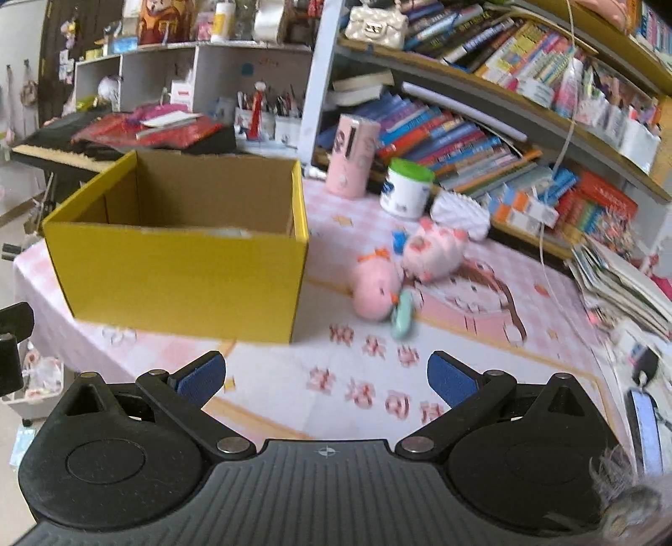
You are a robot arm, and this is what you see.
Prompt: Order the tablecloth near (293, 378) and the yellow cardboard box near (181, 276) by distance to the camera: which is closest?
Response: The yellow cardboard box.

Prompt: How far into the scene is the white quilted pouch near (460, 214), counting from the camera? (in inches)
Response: 22.2 inches.

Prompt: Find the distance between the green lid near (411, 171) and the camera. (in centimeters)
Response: 54.9 centimeters.

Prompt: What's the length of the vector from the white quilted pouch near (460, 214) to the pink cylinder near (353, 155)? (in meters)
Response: 0.238 meters.

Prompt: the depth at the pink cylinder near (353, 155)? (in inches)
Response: 22.2 inches.

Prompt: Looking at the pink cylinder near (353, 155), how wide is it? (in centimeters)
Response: 8.3 centimeters.

